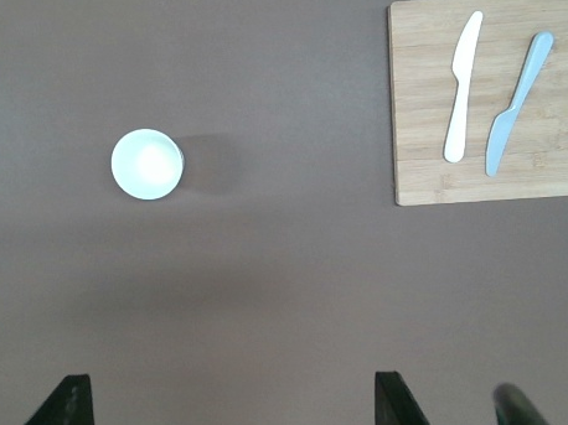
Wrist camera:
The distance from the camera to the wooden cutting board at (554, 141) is 574mm.
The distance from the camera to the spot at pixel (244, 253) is 606mm.
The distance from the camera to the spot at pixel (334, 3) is 566mm.
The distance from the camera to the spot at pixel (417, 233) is 601mm.
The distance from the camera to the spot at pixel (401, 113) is 569mm.
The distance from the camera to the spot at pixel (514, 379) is 625mm.
